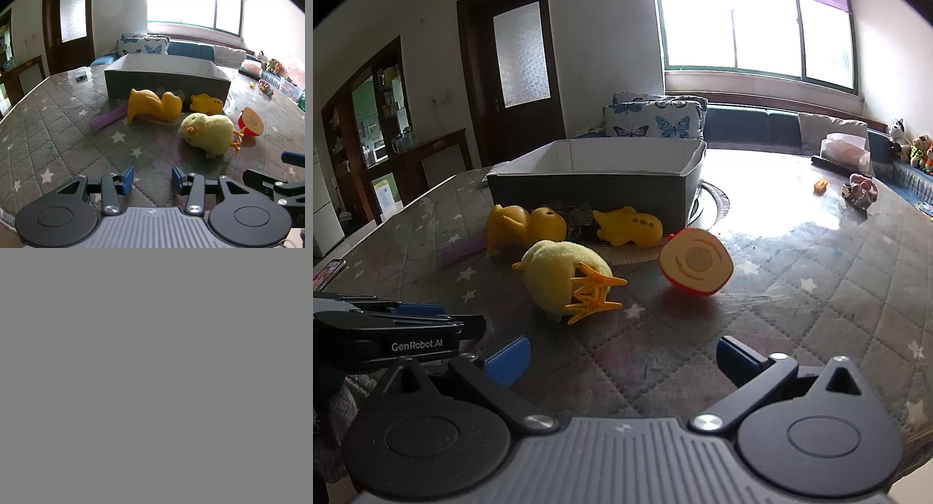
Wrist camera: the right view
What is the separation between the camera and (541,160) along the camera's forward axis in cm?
48.1

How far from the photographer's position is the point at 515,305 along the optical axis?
9.58 inches

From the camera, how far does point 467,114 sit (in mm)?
2038

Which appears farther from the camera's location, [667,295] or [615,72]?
[615,72]

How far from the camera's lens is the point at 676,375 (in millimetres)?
172

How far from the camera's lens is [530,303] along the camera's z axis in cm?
24.4

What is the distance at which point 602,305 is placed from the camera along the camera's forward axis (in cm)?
20.5

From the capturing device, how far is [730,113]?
1.668m

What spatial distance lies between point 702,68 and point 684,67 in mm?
177

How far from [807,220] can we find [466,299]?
0.418 m

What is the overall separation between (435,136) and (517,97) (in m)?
0.907

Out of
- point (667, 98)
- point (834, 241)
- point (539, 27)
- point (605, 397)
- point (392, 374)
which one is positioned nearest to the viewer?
point (392, 374)

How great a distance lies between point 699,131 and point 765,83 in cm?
125.9

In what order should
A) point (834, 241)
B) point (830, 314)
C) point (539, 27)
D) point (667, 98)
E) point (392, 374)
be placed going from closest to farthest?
point (392, 374), point (830, 314), point (834, 241), point (667, 98), point (539, 27)

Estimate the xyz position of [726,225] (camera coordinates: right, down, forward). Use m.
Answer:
(0.126, -0.052, 0.326)

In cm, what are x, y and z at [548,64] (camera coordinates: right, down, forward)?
(-57.4, -157.7, 177.5)

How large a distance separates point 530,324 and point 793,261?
0.836 ft

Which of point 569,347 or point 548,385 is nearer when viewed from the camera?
point 548,385

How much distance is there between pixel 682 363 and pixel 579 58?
7.434 ft

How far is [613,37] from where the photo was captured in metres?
1.592

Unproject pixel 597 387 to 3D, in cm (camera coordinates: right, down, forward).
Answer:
(-1.6, 7.5, 17.1)

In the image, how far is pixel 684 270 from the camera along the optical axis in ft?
0.719

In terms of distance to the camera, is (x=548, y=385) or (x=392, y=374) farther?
(x=548, y=385)
